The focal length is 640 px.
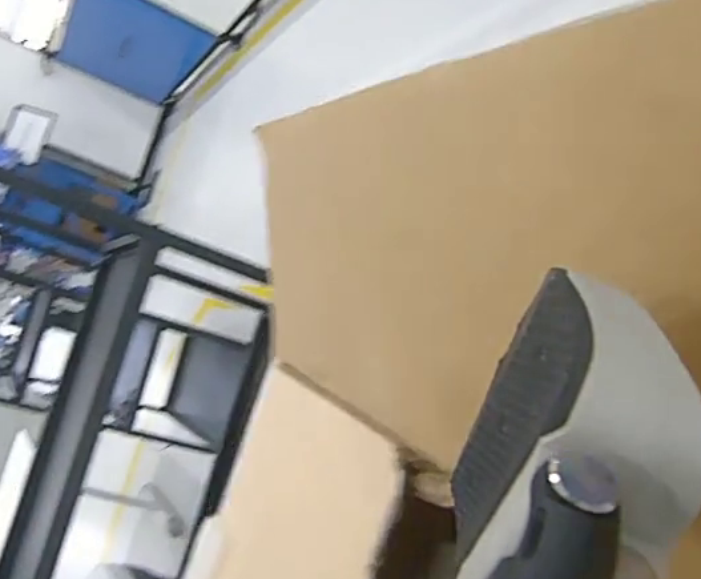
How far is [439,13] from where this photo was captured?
1990 mm

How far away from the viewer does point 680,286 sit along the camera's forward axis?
0.452ft

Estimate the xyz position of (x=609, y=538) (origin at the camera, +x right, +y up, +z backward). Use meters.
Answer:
(0.027, -0.027, -0.077)

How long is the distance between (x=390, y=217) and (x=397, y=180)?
13 millimetres

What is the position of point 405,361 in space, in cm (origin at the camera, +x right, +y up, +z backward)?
(1.5, -2.4, -21.2)

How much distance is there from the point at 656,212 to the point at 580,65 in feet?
0.138

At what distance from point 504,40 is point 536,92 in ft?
5.346

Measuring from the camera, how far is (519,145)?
6.99 inches

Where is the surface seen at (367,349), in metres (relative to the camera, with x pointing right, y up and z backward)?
(0.004, -0.023, -0.236)

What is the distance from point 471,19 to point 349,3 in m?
0.975

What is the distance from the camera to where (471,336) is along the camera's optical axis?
18.3 centimetres

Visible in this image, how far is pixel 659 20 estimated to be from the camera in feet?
0.469

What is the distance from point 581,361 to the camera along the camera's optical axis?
8.9cm

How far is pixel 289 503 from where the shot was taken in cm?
27.8

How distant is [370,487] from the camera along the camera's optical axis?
0.743 feet

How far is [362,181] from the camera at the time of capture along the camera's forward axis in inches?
9.69
